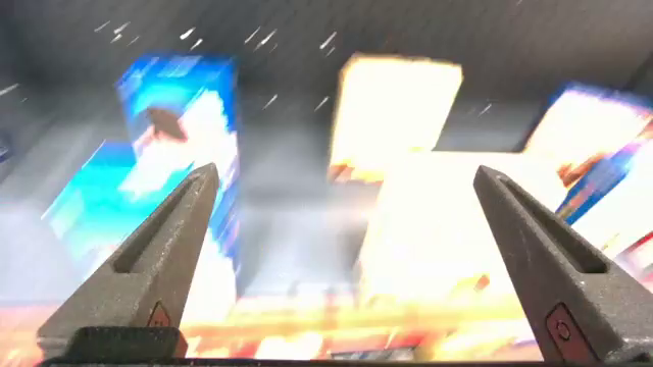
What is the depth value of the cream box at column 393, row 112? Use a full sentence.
From the viewpoint of this photo, the cream box at column 393, row 112 is 405 millimetres away.
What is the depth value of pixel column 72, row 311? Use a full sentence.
From the viewpoint of this photo, pixel column 72, row 311 is 64 millimetres away.
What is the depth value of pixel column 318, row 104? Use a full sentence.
From the viewpoint of this photo, pixel column 318, row 104 is 537 millimetres away.
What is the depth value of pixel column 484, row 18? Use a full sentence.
From the viewpoint of this photo, pixel column 484, row 18 is 479 millimetres away.
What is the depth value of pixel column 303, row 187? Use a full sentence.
From the viewpoint of this photo, pixel column 303, row 187 is 445 millimetres away.
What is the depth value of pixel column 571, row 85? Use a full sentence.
From the viewpoint of this photo, pixel column 571, row 85 is 564 millimetres away.
